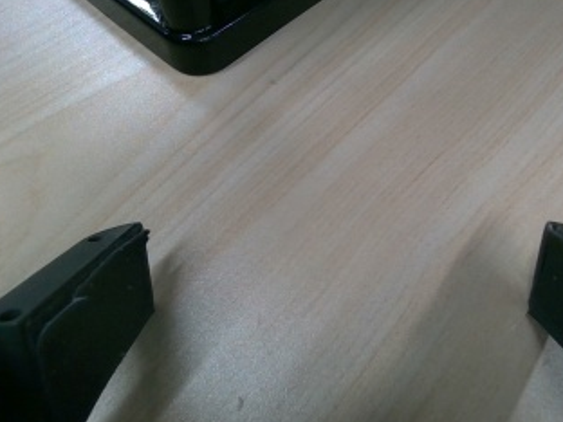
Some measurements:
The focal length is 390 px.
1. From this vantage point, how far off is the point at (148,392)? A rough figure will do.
Close to 9 centimetres.
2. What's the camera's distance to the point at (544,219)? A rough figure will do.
Its depth is about 10 centimetres.
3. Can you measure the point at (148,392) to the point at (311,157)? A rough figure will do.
~7 centimetres
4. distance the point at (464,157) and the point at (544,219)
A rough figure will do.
That's roughly 3 centimetres.
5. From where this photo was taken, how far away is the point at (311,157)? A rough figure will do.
Close to 12 centimetres.
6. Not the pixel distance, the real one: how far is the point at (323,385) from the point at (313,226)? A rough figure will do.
Straight line: 4 centimetres.
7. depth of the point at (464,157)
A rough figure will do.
11 centimetres from the camera.
